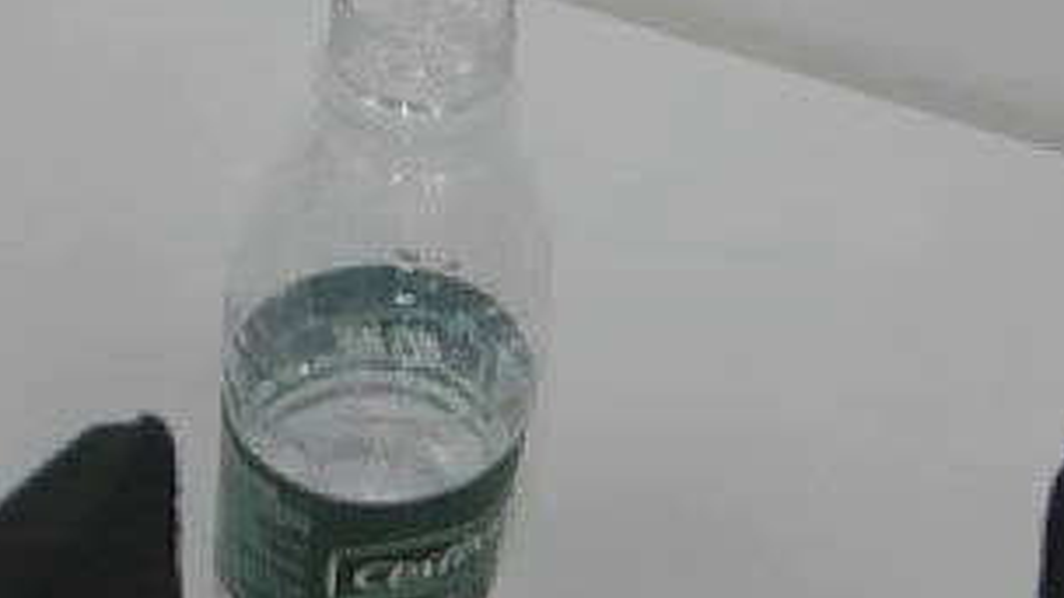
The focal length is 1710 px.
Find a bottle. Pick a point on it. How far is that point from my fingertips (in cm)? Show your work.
Where the fingertips would meet: pixel (603, 483), depth ≈ 12.1 cm
Bottle: pixel (390, 271), depth ≈ 29.7 cm
Ahead = object depth − fingertip depth = 29.7 − 12.1 = 17.6 cm
Right of the fingertips ≈ -3.9 cm
Down from the fingertips ≈ 0.0 cm
Straight-line distance = √(ahead² + right² + down²) = √(17.6² + (-3.9)² + 0.0²) = 18.0 cm
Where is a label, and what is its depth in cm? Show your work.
Location: (344, 578)
Opposite edges: (223, 530), (495, 559)
Apparent span = √((495 − 223)² + (559 − 530)²) = 274 px
True span ≈ 5.4 cm
Depth = focal length × true span ÷ apparent span = 1710 × 5.4 ÷ 274 = 33.7 cm
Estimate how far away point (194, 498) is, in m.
0.397
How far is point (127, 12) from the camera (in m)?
0.523
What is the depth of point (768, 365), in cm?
46.2
